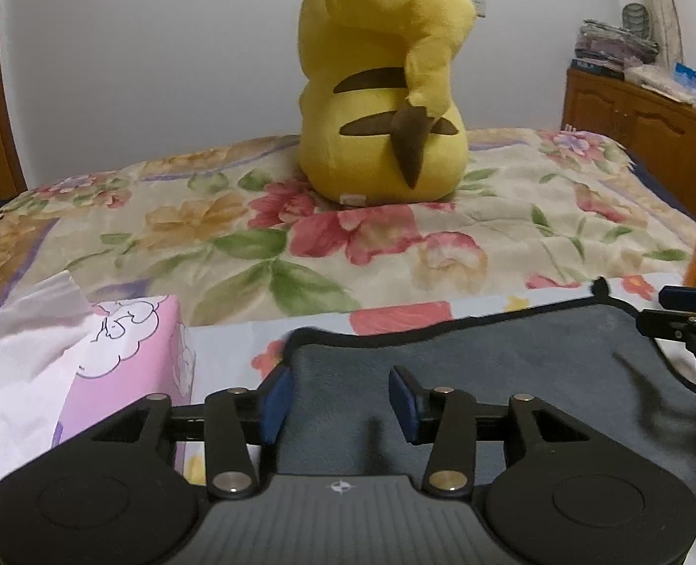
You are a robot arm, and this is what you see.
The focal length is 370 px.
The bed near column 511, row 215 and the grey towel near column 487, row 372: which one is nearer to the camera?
Of the bed near column 511, row 215 and the grey towel near column 487, row 372, the lower depth value goes to the grey towel.
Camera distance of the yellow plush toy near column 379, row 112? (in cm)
From the viewpoint of this photo, the yellow plush toy near column 379, row 112 is 38.5 cm away.
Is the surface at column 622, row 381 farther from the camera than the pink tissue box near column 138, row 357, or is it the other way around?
In this photo, of the surface at column 622, row 381 and the pink tissue box near column 138, row 357, the more distant one is the surface at column 622, row 381.
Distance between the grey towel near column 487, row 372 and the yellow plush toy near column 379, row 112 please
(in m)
The distance separating the grey towel near column 487, row 372 and the yellow plush toy near column 379, row 112 is roughly 0.310 m.
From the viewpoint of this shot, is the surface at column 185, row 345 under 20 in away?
Yes.
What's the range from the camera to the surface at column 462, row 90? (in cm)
The camera sees the surface at column 462, row 90 at a depth of 134.9 cm.
